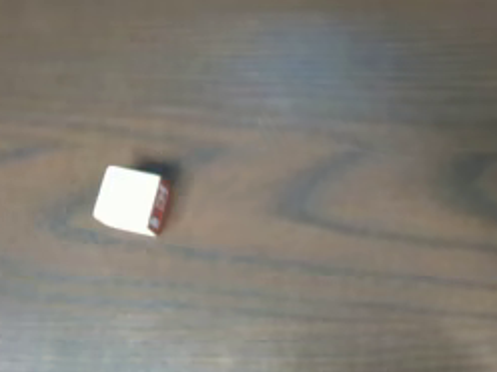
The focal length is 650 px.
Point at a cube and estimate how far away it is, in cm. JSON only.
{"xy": [131, 205], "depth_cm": 35.2}
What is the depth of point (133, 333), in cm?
35.8
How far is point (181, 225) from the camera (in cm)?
37.6
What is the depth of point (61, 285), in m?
0.370
